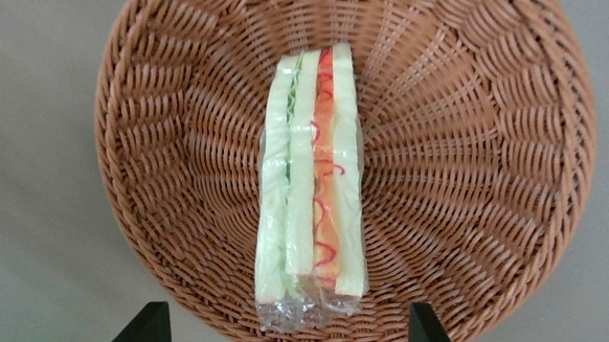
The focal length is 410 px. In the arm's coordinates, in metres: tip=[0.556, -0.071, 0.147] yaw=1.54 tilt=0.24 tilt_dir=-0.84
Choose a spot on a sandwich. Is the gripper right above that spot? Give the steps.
Sandwich: pixel (308, 206)
Going straight down, the gripper lands at: (299, 291)
Gap right in the image ≈ -0.002 m
Gap up in the image ≈ 0.028 m
Image right, in the arm's axes = (cos(yaw), sin(yaw)) = (cos(1.54), sin(1.54)) = (0.031, 1.000)
Image up, in the arm's axes = (-sin(yaw), cos(yaw)) = (-1.000, 0.031)
Move = gap right · image right + gap up · image up = -0.002 · (0.031, 1.000) + 0.028 · (-1.000, 0.031) = (-0.028, -0.001) m
Target = tip + move = (0.556, -0.071) + (-0.028, -0.001) = (0.528, -0.072) m
Length of the move = √((-0.028)² + (-0.001)²) = 0.028 m
Lined up (within 0.02 m)? 0.028 ≥ 0.02, so no
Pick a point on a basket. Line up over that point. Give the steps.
Basket: pixel (477, 132)
Going straight down, the gripper lands at: (299, 291)
Gap right in the image ≈ 0.090 m
Gap up in the image ≈ 0.046 m
Image right, in the arm's axes = (cos(yaw), sin(yaw)) = (cos(1.54), sin(1.54)) = (0.031, 1.000)
Image up, in the arm's axes = (-sin(yaw), cos(yaw)) = (-1.000, 0.031)
Move = gap right · image right + gap up · image up = 0.090 · (0.031, 1.000) + 0.046 · (-1.000, 0.031) = (-0.043, 0.091) m
Target = tip + move = (0.556, -0.071) + (-0.043, 0.091) = (0.513, 0.020) m
Length of the move = √((-0.043)² + 0.091²) = 0.101 m
Lined up before the move (within 0.02 m)? 0.101 ≥ 0.02, so no
